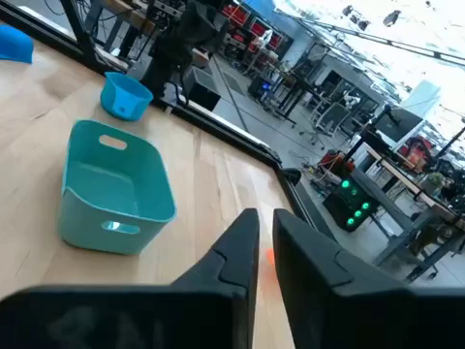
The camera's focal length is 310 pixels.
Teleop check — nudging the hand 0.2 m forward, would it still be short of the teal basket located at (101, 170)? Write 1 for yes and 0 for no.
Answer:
1
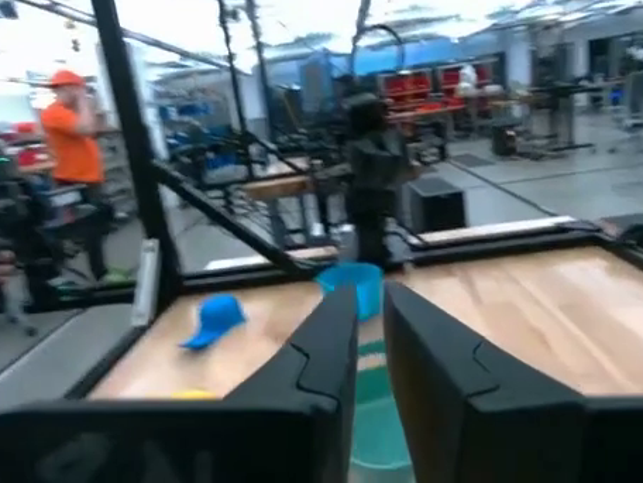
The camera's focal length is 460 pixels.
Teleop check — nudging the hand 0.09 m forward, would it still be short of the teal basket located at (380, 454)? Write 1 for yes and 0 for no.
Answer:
1
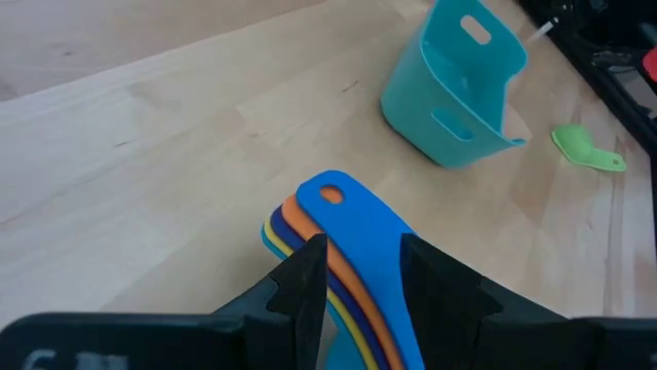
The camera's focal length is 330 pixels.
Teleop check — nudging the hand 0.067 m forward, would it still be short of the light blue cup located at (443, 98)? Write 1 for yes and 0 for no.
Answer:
1
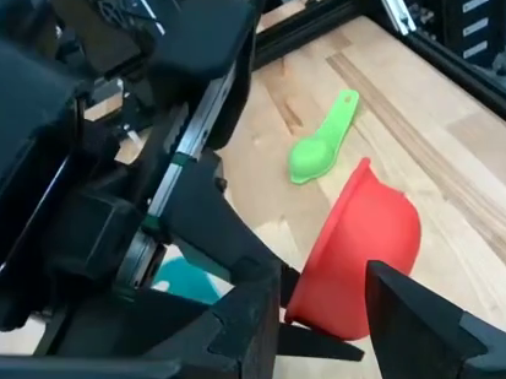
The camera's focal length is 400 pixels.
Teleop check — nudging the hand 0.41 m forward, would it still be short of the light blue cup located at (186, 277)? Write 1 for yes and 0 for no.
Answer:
0
